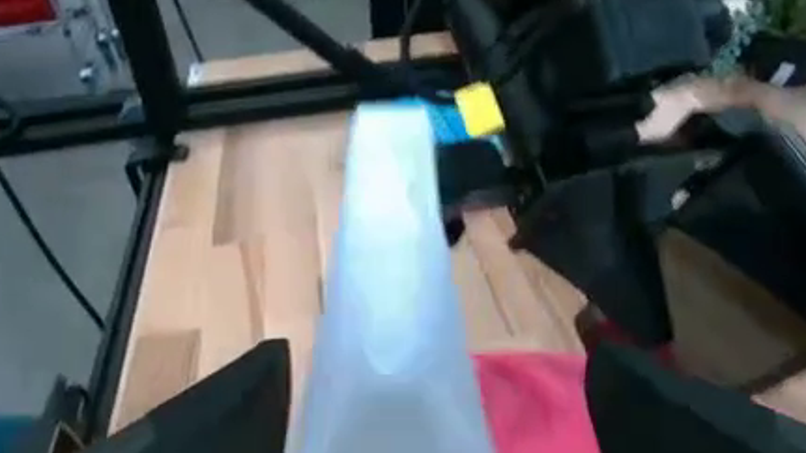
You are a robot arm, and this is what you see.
Question: quick check: the thin dark phone left or right of the tool tip
Answer: right

Question: How far must the end effector move forward until its tips are level with the thin dark phone? In cm, please. Round it. Digits only.
Answer: 8

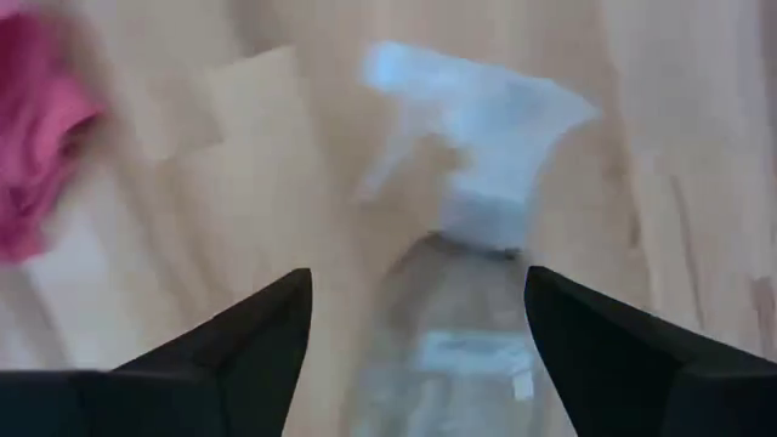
Question: quick check: the cloth located at (46, 107) left or right of the tool tip
Answer: left

Question: How far must the end effector move forward until its tips are level with the cloth located at (46, 107)? In cm, please. Round it. Digits only.
Answer: 9

